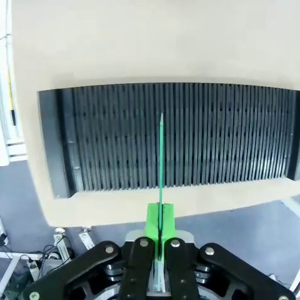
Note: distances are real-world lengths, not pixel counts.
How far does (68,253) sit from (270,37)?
1.627m

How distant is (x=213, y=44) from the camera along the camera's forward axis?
1.141ft

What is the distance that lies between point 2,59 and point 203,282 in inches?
23.54

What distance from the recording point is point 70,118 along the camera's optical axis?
0.343 meters

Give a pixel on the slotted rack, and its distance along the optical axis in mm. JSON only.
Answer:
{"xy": [99, 137], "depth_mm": 356}

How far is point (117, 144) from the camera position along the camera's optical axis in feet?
1.186

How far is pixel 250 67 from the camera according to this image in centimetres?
36.3

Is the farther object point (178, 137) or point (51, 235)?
point (51, 235)

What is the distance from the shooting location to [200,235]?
1.535 metres

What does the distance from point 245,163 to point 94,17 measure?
37.3 cm

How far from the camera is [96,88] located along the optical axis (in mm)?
333

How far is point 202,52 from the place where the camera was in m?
0.351

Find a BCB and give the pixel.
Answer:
[160,150]

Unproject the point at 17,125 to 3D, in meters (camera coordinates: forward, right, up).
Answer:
(0.492, -0.335, 0.064)

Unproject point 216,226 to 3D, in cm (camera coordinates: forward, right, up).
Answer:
(152.7, 48.9, -56.3)

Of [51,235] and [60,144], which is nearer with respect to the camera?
[60,144]

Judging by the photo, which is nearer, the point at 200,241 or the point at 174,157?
the point at 174,157

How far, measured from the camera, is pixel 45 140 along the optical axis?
32.7 centimetres

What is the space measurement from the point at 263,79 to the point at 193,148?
0.192 metres
